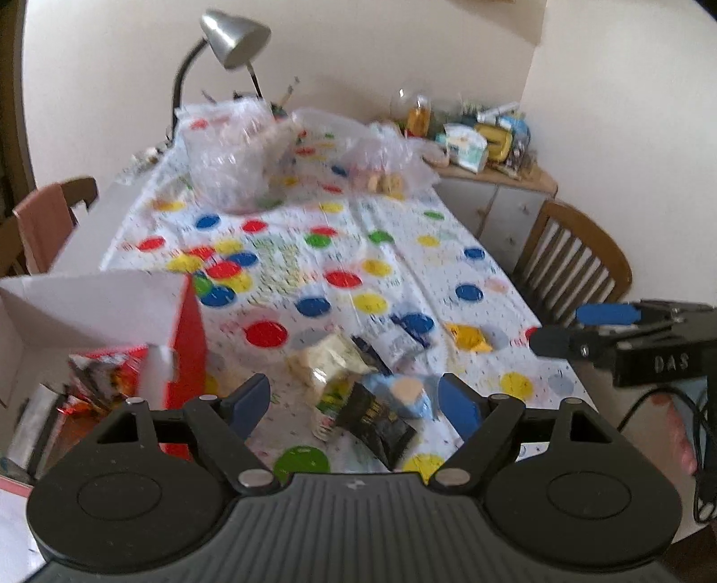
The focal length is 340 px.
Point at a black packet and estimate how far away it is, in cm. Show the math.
Location: (364, 415)
Edges: (361, 441), (389, 408)
Apparent size = sqrt((389 - 361)^2 + (441 - 408)^2) = 43 px
Actual size ≈ 4.0 cm
Distance from the camera = focal length * actual size / apparent size = 340 * 4.0 / 43 = 31.6 cm
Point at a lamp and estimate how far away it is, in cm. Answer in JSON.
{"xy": [235, 39], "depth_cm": 51.7}
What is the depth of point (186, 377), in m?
0.246
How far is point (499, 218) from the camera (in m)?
1.031
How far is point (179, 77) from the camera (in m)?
0.631
